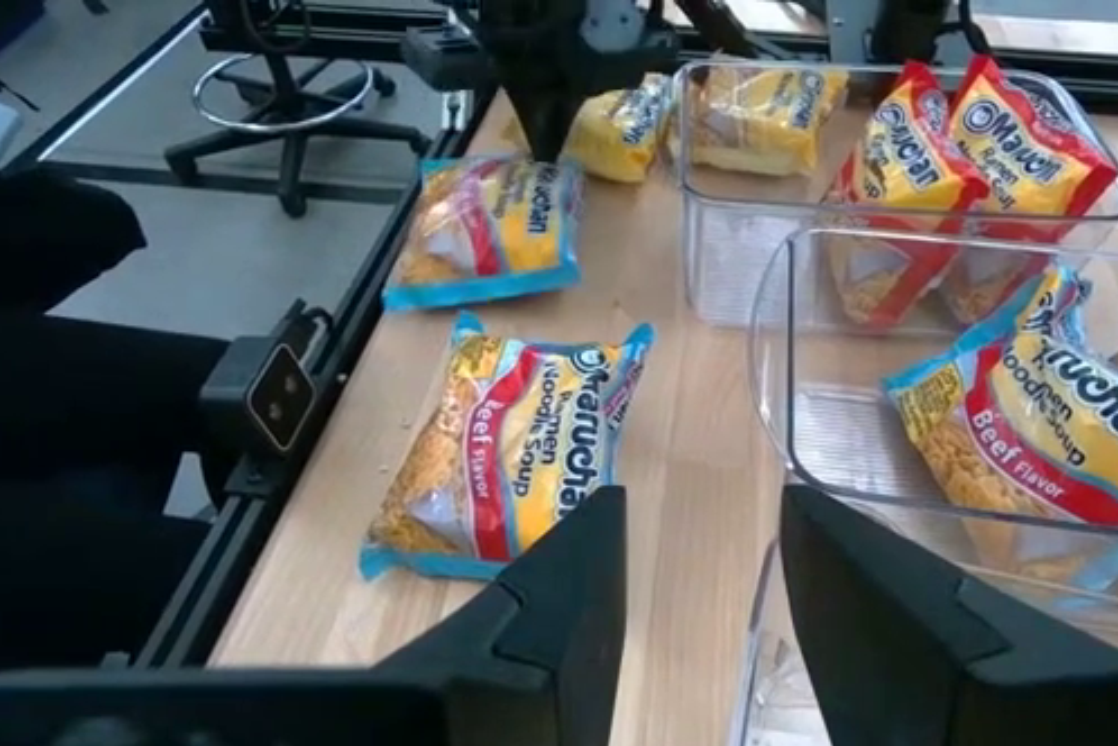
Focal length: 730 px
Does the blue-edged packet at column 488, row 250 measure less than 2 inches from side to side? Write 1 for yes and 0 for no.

0

